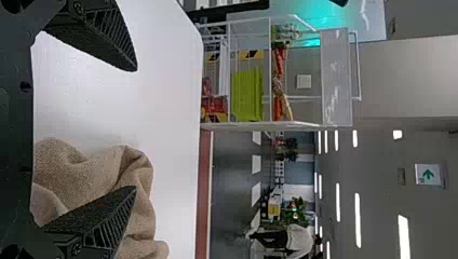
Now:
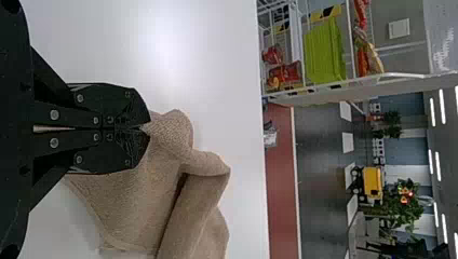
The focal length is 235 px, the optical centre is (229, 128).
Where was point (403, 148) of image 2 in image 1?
[297, 170]
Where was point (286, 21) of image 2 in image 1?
[217, 52]
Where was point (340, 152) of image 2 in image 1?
[250, 172]
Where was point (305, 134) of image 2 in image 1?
[221, 155]
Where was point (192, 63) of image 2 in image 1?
[146, 132]
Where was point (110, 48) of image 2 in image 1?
[73, 134]
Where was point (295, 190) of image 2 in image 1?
[207, 211]
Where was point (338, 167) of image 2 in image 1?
[247, 185]
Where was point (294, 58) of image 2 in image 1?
[221, 92]
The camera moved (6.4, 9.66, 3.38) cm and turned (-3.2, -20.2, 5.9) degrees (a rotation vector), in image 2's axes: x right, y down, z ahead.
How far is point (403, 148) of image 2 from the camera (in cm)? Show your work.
Match in image 1: (297, 170)
Lens distortion: small
Corrected for the turn = (297, 170) rotated by (3.2, 20.2, -5.9) degrees = (405, 150)
Shift in x = 405 - 403 = 2 px, too small to triangulate
Depth ≈ 1056.0 cm
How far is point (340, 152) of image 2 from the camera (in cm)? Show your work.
Match in image 1: (250, 172)
Lens distortion: small
Corrected for the turn = (250, 172) rotated by (3.2, 20.2, -5.9) degrees = (344, 155)
Shift in x = 344 - 340 = 4 px, too small to triangulate
Depth ≈ 580.0 cm
